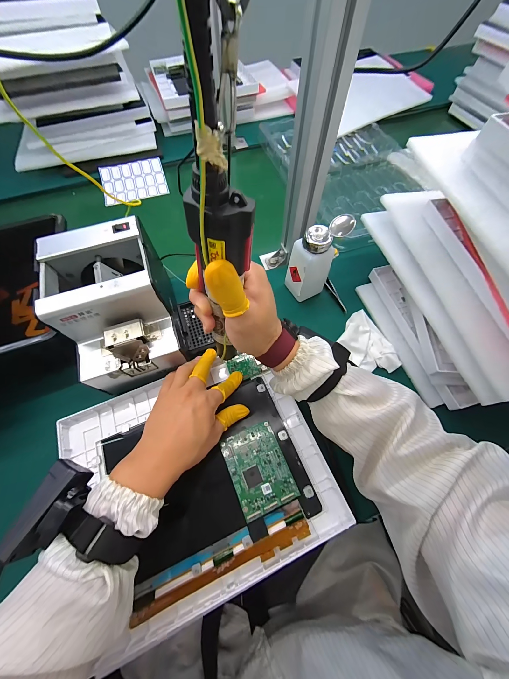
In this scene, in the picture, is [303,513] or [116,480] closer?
[116,480]

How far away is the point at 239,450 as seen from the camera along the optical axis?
1.005 feet

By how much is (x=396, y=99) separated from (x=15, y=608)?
1159mm

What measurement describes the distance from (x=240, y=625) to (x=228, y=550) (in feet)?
0.76

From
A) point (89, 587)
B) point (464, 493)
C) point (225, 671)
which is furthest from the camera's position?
point (225, 671)

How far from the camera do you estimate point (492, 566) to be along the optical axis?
0.17 meters

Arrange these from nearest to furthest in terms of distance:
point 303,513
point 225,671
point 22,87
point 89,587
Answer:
point 89,587 < point 303,513 < point 225,671 < point 22,87

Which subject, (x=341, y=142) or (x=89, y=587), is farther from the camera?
(x=341, y=142)

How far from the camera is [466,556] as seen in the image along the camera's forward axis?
0.18 metres

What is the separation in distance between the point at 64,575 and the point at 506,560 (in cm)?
32.2

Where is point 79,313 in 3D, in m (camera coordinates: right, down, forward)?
(-0.196, -0.029, 0.266)

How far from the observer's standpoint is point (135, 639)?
239mm

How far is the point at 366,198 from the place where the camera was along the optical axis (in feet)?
1.76

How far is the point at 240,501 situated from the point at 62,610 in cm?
16.6

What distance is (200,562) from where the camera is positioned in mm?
267

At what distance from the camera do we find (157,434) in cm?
25.1

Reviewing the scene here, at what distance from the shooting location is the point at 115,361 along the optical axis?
0.30m

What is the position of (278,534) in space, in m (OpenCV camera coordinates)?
(0.027, 0.222, 0.272)

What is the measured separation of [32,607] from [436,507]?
320 millimetres

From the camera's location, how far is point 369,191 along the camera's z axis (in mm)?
544

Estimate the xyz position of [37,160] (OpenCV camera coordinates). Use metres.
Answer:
(-0.514, -0.425, 0.564)

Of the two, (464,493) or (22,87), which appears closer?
(464,493)

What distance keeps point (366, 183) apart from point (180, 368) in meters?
0.60
